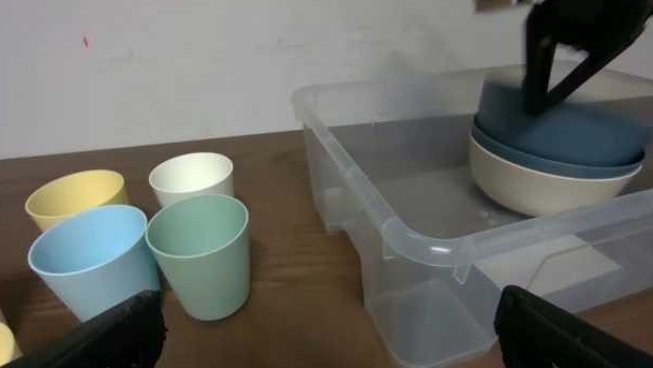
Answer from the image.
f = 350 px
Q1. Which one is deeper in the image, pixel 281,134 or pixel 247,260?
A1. That would be pixel 281,134.

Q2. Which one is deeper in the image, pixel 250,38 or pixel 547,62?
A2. That would be pixel 250,38.

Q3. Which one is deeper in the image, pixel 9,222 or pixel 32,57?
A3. That would be pixel 32,57.

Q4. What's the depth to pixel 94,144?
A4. About 571 mm from the camera.

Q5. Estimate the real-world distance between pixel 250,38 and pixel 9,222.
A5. Close to 395 mm.

